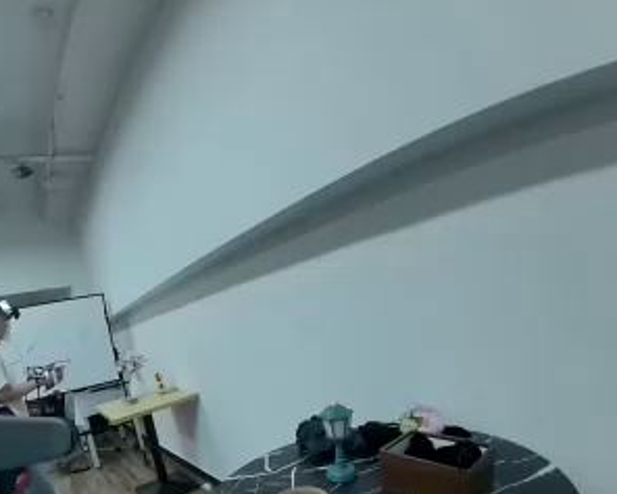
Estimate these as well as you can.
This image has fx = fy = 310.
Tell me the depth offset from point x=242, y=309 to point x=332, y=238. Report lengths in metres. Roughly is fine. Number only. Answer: -0.3
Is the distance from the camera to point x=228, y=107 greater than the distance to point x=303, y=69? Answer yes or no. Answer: yes
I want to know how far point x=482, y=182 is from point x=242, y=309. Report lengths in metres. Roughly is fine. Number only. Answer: 1.1
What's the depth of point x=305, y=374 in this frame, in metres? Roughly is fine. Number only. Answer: 1.2
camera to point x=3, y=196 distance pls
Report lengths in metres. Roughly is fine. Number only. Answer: 2.6
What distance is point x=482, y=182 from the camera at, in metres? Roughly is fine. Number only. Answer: 0.8
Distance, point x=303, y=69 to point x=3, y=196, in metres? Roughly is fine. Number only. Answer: 3.7
